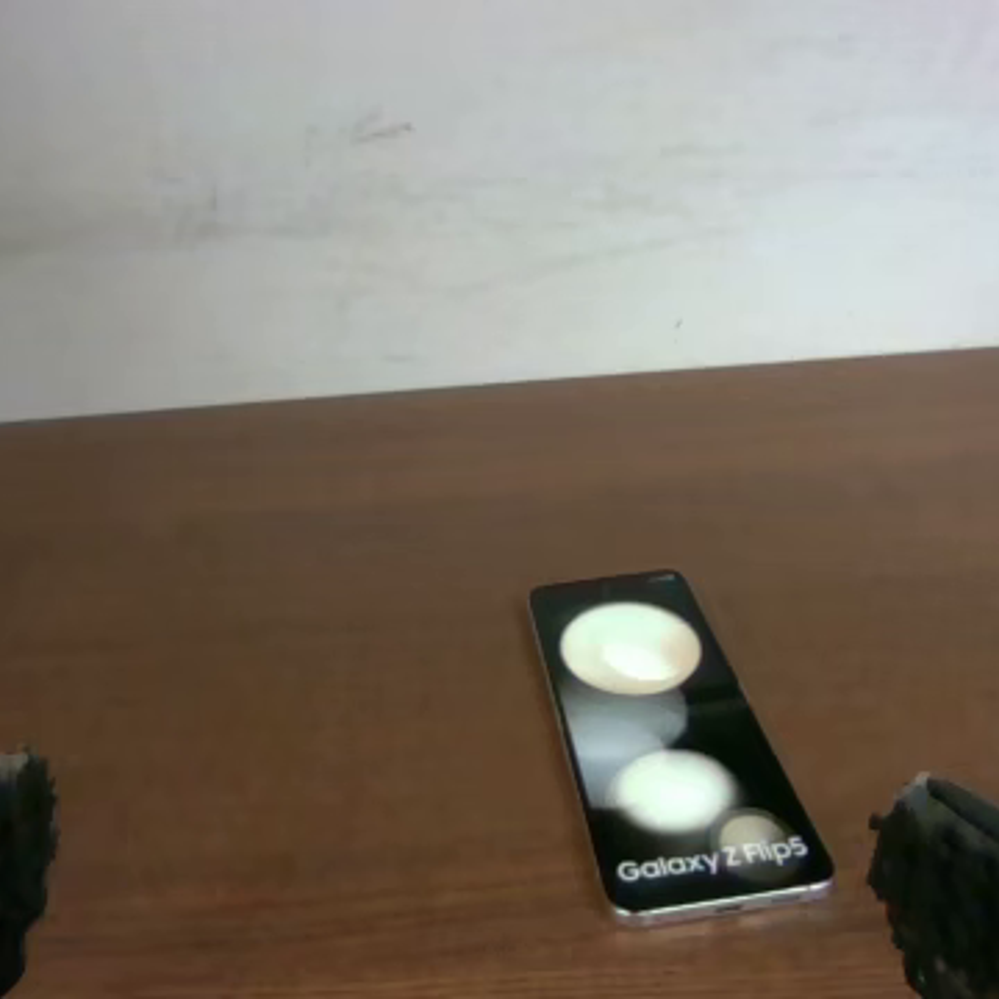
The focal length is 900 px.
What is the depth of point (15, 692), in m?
0.381
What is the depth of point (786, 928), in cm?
26.3
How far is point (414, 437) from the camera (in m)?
0.561
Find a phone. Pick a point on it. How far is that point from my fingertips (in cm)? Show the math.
Where the fingertips would meet: pixel (477, 820), depth ≈ 9.5 cm
Phone: pixel (700, 831), depth ≈ 28.7 cm
Forward = object depth − fingertip depth = 28.7 − 9.5 = 19.2 cm
Right of the fingertips ≈ 6.9 cm
Down from the fingertips ≈ 7.2 cm
Distance = √(forward² + right² + down²) = √(19.2² + 6.9² + 7.2²) = 21.6 cm
